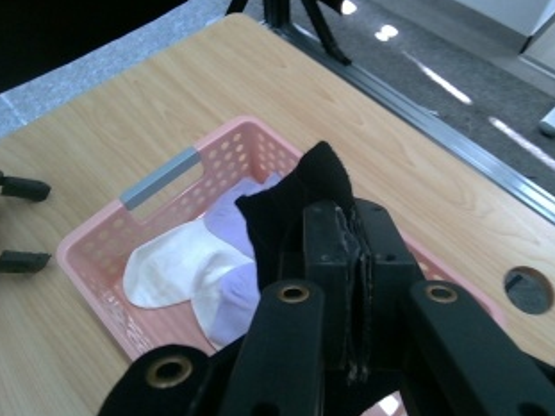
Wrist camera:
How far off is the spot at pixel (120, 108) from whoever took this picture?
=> 50.2 centimeters
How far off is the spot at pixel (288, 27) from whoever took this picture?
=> 153.1 centimeters
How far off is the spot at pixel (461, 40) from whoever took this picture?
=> 145.4 centimeters
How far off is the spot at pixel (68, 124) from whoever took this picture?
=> 49.1 centimeters
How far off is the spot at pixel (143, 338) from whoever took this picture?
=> 35.1 centimeters
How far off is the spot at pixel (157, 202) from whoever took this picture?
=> 42.7 centimeters
